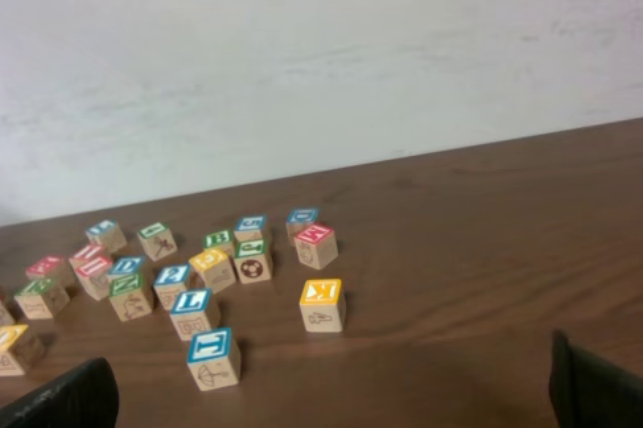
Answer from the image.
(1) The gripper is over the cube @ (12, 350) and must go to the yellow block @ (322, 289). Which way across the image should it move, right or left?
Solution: Right
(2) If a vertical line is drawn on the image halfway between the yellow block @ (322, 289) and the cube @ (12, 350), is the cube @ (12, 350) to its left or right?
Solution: Left
